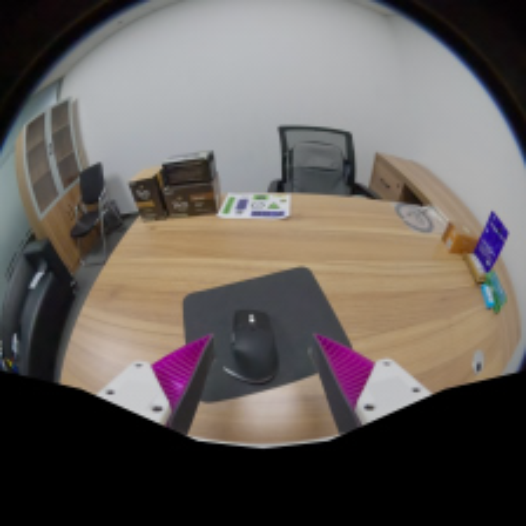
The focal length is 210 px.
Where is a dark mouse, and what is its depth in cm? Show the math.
Position in the image: (252, 346)
Edge pixels: (233, 342), (275, 351)
Apparent size = √((275 - 233)² + (351 - 342)²) = 43 px
Real size ≈ 5.8 cm
Distance = focal length × real size / apparent size = 210 × 5.8 / 43 = 28.3 cm
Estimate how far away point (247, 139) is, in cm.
147.5
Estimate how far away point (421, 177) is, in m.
0.859
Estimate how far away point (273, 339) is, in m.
0.282
